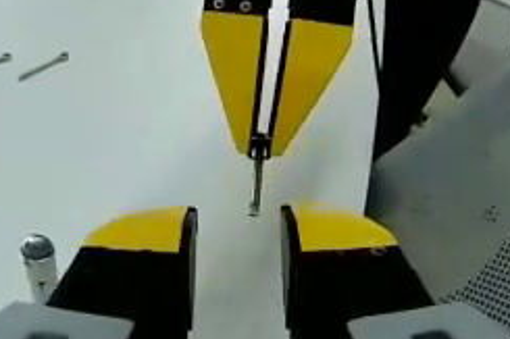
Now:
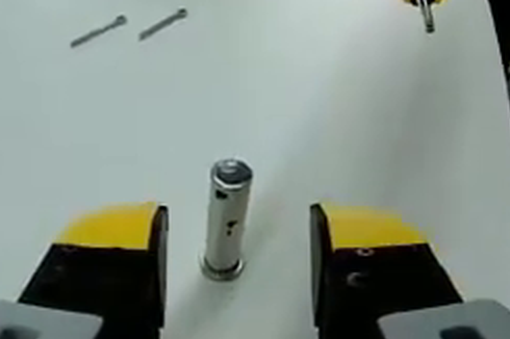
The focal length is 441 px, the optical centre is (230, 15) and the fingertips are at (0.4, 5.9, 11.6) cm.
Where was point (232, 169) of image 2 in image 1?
[38, 244]
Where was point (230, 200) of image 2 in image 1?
[34, 269]
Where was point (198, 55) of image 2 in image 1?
[75, 101]
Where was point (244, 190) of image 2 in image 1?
[49, 263]
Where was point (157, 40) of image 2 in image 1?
[36, 83]
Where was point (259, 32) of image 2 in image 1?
[135, 84]
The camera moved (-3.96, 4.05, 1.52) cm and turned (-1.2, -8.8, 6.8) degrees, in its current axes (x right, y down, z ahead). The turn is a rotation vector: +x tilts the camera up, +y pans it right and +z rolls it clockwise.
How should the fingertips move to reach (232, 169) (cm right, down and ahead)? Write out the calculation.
Same point in image 1: (38, 244)
Lens distortion: too large to triangulate
Depth ≈ 13.8 cm
Right of the camera ≈ 0.0 cm
Down from the camera ≈ 5.0 cm
From the fingertips = (right, down, depth) − fingertips = (0.0, 5.0, 13.8) − (0.4, 5.9, 11.6) = (-0.4, -0.9, 2.2) cm
Would the fingertips close on that exact spot? no
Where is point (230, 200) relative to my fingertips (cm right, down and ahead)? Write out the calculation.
Same point in image 1: (34, 269)
Lens distortion: too large to triangulate
Depth ≈ 13.5 cm
Right of the camera ≈ 0.0 cm
Down from the camera ≈ 6.0 cm
From the fingertips = (right, down, depth) − fingertips = (0.0, 6.0, 13.5) − (0.4, 5.9, 11.6) = (-0.4, 0.1, 1.9) cm
Would the fingertips close on that exact spot? no
